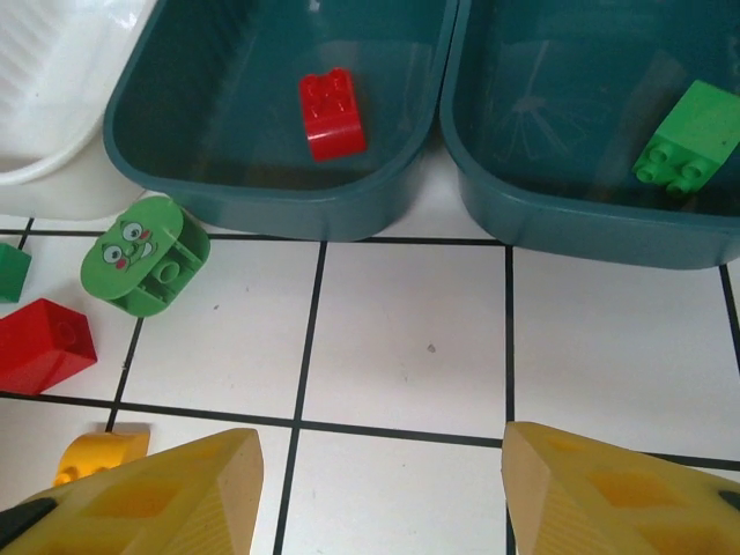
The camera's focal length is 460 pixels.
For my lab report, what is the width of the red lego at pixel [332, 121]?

The red lego at pixel [332, 121]: about 3.1 cm.

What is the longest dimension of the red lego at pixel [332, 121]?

It measures roughly 4.9 cm.

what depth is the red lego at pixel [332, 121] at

Depth: 26.0 cm.

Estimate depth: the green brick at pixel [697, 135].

Close to 20.8 cm.

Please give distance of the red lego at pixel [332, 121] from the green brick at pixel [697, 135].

Roughly 18.1 cm.

